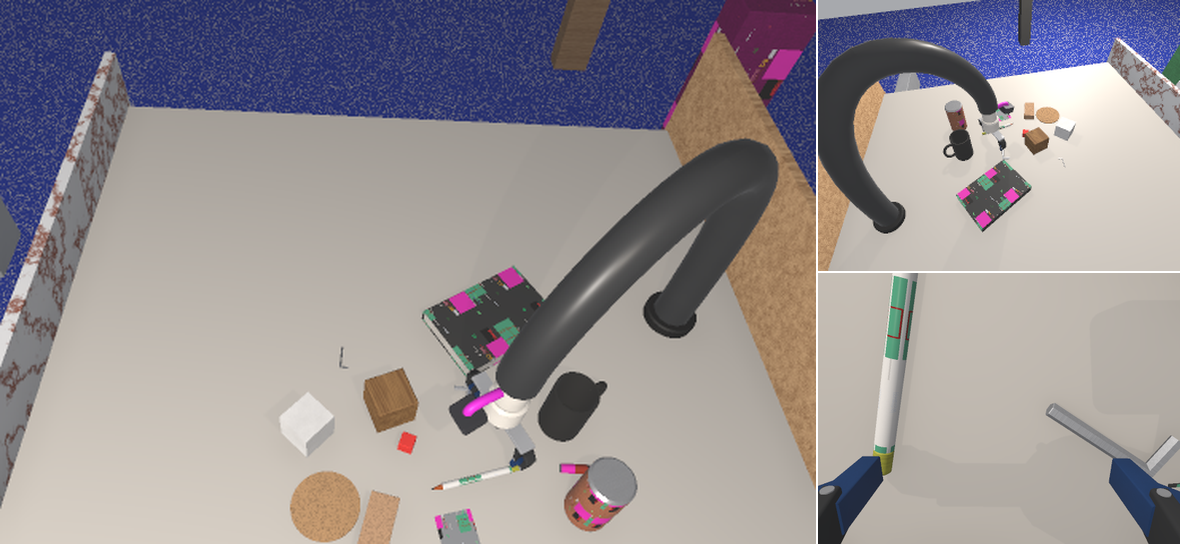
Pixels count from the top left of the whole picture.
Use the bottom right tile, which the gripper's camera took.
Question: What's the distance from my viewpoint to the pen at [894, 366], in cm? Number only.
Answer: 12

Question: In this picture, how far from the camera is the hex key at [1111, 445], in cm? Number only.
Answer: 14

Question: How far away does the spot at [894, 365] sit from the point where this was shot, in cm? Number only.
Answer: 12

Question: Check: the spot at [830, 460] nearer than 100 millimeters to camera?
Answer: No.

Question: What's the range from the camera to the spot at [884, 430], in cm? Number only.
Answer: 13

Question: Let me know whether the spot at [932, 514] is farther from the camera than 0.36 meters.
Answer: No.

